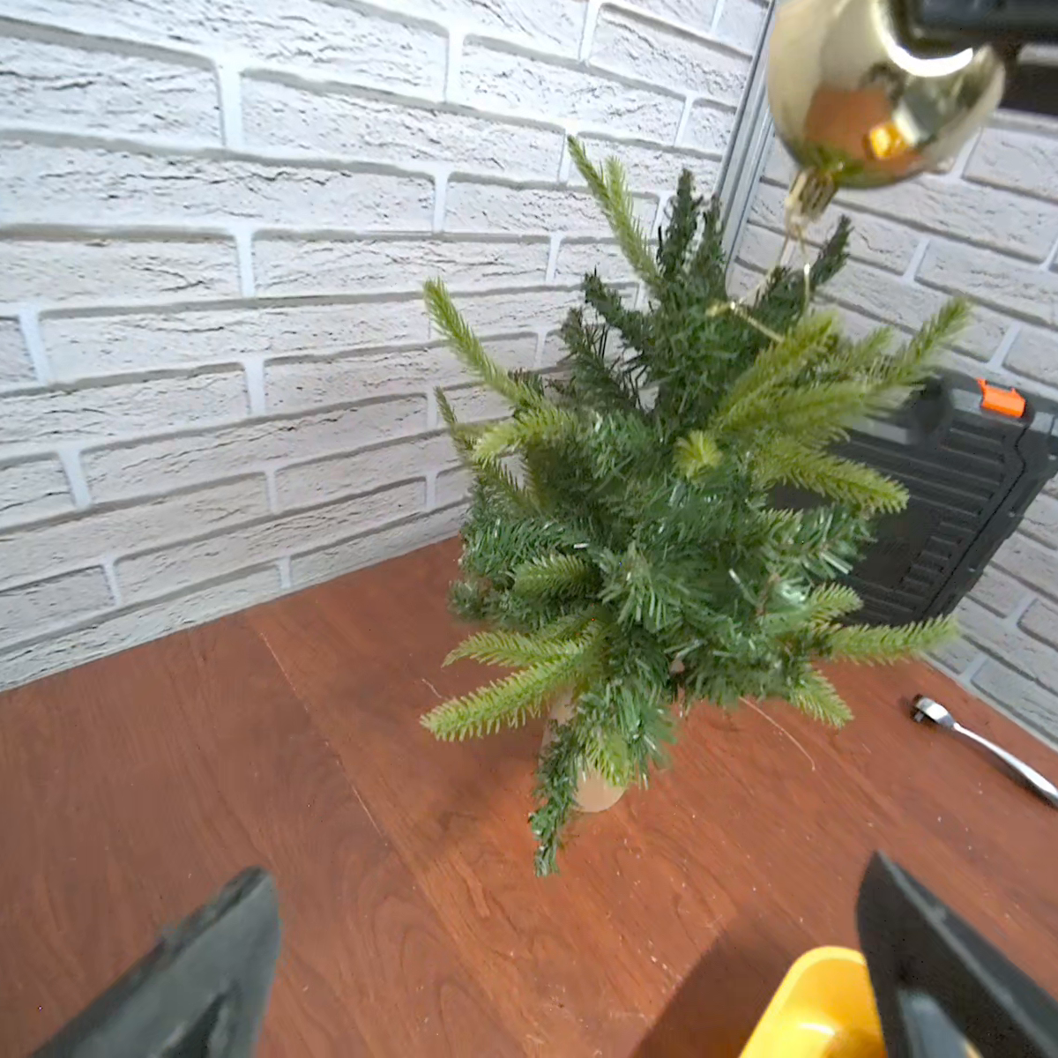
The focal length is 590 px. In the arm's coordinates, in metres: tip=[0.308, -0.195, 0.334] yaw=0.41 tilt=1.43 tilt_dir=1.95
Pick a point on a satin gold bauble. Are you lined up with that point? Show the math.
Satin gold bauble: at (875, 104)
Where the gripper would land if lowered vertically: below the image
Error right in the image ~ 0.063 m
Error up in the image ~ 0.137 m
Image right, in the arm's axes = (cos(yaw), sin(yaw)) = (cos(0.41), sin(0.41)) = (0.917, 0.399)
Image up, in the arm's axes = (-sin(yaw), cos(yaw)) = (-0.399, 0.917)
Move = error right * image right + error up * image up = 0.063 * (0.917, 0.399) + 0.137 * (-0.399, 0.917) = (0.003, 0.151) m
Goal = tip + move = (0.308, -0.195) + (0.003, 0.151) = (0.311, -0.044) m
Distance to move = sqrt(0.003**2 + 0.151**2) = 0.151 m
Lined up (within 0.02 m)? 0.151 >= 0.02, so no
